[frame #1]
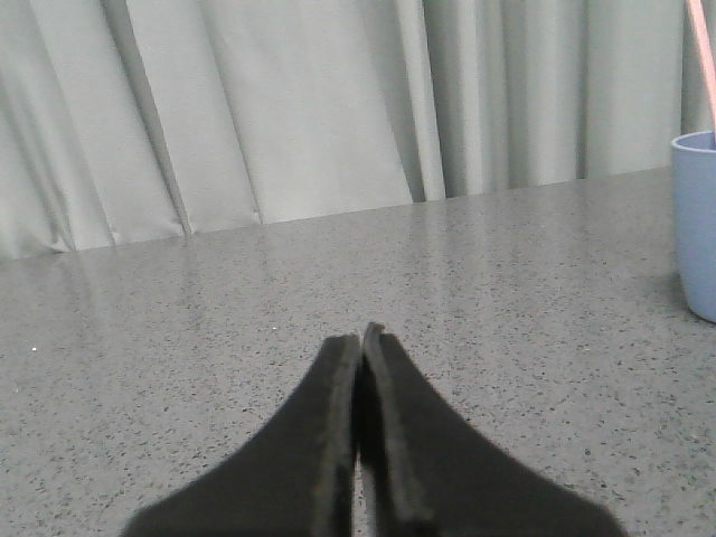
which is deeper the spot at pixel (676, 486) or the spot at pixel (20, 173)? the spot at pixel (20, 173)
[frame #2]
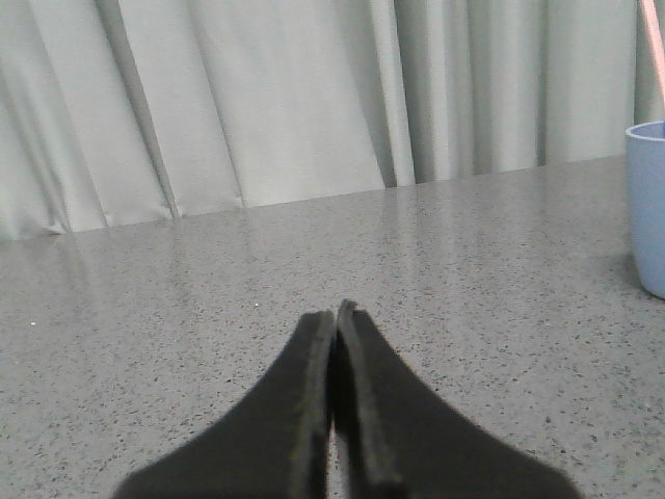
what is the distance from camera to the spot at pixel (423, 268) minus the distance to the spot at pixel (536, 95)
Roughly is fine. about -0.28 m
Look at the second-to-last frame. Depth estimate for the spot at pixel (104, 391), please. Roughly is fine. about 0.34 m
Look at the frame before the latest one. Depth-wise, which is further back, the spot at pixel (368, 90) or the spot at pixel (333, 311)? the spot at pixel (368, 90)
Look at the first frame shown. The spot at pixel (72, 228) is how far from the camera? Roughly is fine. about 0.68 m
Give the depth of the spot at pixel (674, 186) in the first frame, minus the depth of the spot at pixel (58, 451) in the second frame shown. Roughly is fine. 0.07 m
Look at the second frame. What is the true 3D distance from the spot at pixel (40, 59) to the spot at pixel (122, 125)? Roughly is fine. about 0.12 m
